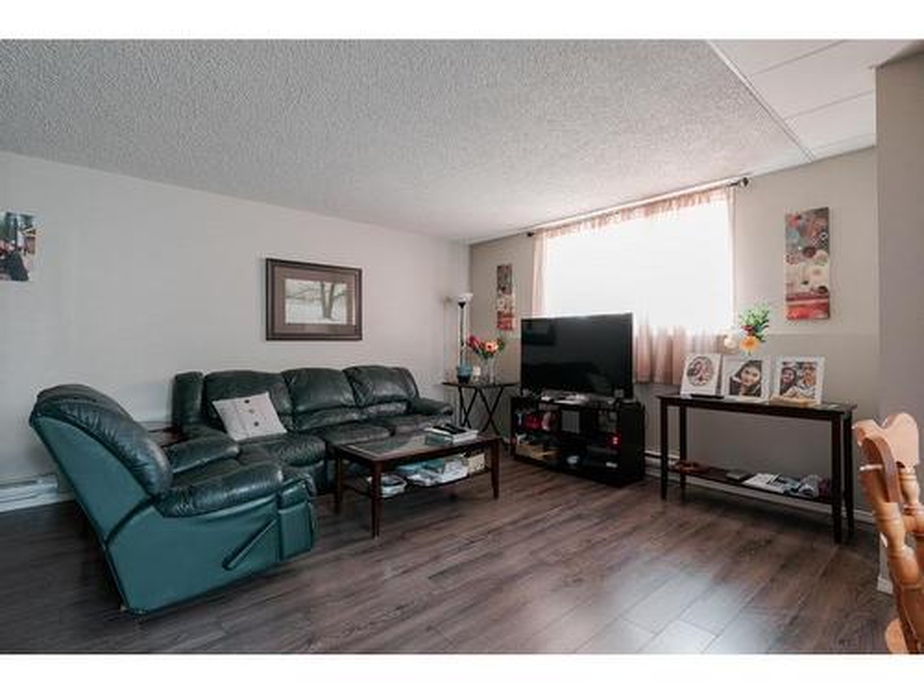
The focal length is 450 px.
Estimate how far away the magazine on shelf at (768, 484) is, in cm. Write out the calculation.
Edge pixels: (741, 482), (795, 484)
True size ~ 34.9 cm
Size in the image = sqrt((795 - 741)**2 + (484 - 482)**2) = 54 px
Depth = focal length * true size / size in the image = 450 * 34.9 / 54 = 290.8 cm
